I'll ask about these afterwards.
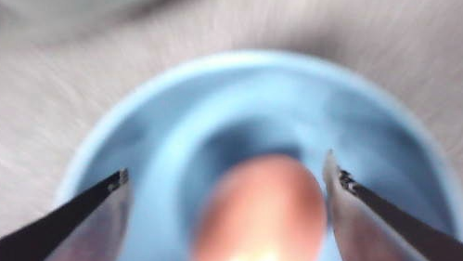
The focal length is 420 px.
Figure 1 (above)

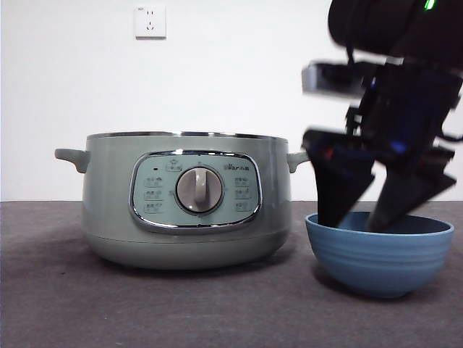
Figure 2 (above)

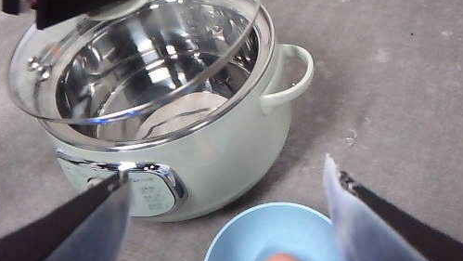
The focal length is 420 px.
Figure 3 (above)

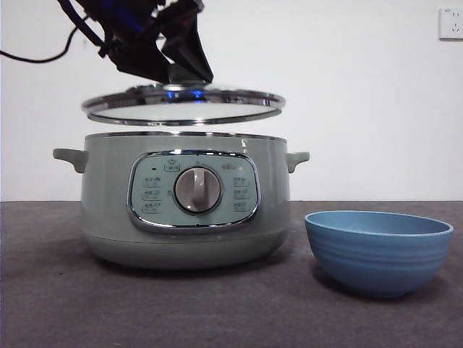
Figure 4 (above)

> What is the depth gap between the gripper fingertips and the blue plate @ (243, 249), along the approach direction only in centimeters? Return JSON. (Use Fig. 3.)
{"answer_cm": 17.3}
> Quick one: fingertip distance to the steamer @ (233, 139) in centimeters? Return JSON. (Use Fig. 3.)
{"answer_cm": 21.8}
